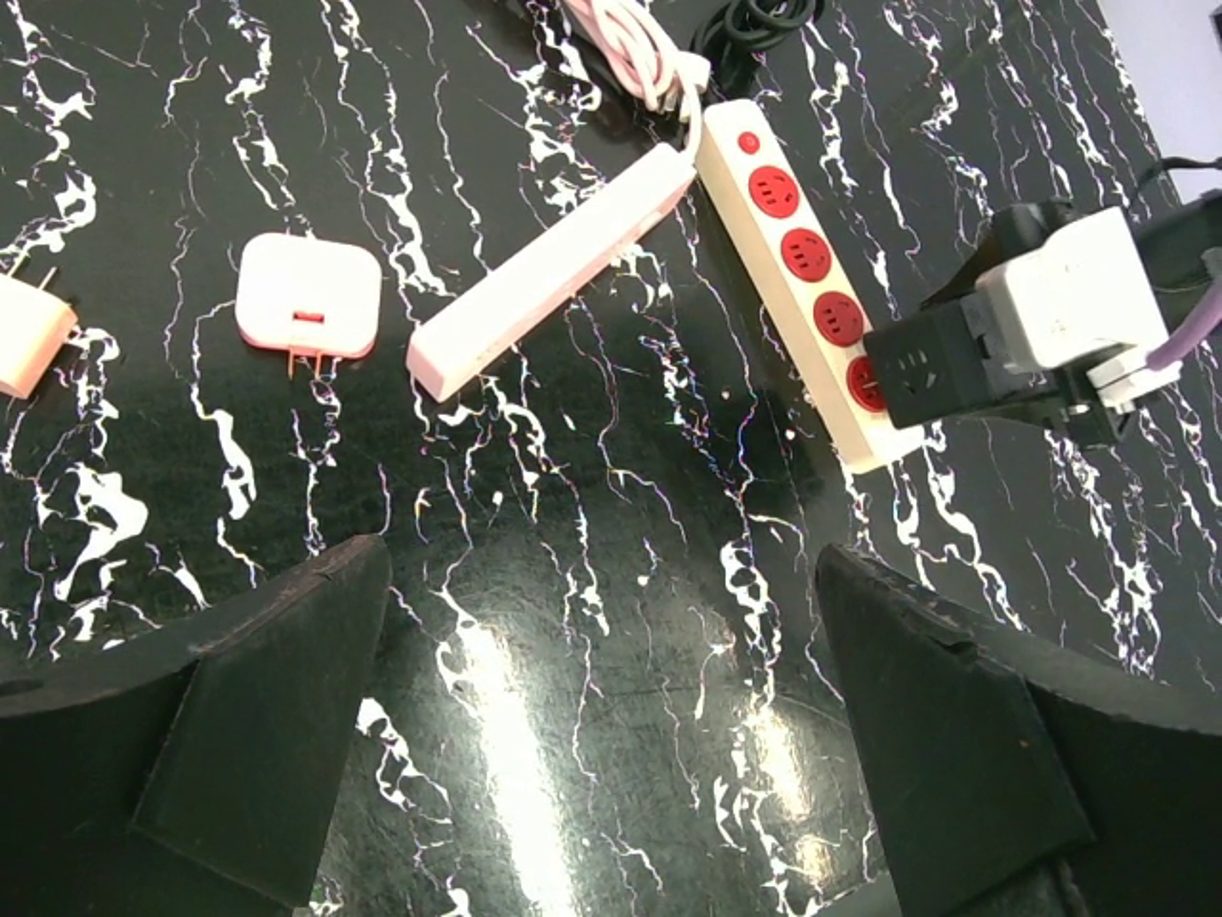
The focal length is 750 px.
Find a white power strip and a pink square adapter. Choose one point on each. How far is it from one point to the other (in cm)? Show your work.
White power strip: pixel (812, 304), depth ~ 45.7 cm
Pink square adapter: pixel (308, 291), depth ~ 36.1 cm
Offset in the image plane ~ 27.1 cm
Depth offset = 45.7 - 36.1 = 9.6 cm
Straight-line distance = sqrt(offset in the image plane**2 + depth offset**2) = sqrt(27.1**2 + 9.6**2) = 28.8 cm
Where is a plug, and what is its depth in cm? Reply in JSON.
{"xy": [41, 319], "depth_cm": 31.2}
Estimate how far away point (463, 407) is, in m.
0.39
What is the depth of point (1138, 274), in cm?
25.3
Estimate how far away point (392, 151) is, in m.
0.41
